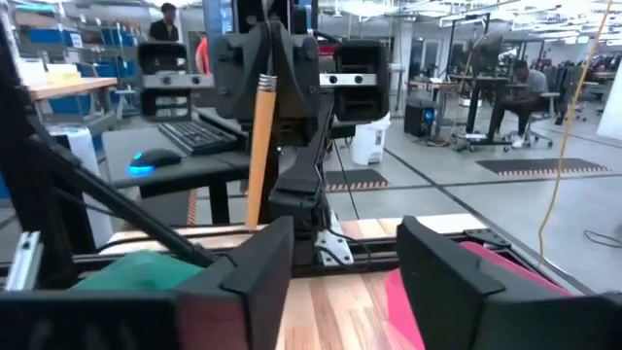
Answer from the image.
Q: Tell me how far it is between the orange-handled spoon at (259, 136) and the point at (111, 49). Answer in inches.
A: 212 inches
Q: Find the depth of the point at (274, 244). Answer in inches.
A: 3 inches
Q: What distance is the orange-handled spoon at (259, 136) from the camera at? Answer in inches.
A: 7 inches
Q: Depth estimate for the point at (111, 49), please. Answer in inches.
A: 174 inches
